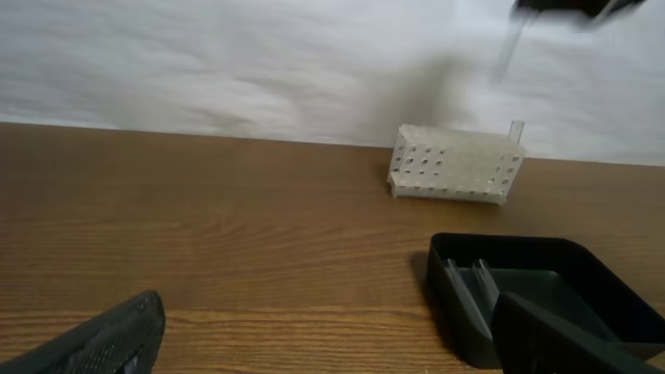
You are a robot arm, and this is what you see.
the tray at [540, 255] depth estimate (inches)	14.9
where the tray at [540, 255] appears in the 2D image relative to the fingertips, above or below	above
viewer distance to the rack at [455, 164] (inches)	19.1
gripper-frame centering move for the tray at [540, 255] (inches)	9.3 right, then 6.4 down
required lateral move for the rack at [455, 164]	right
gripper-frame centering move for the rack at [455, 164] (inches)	6.9 right, then 4.3 down
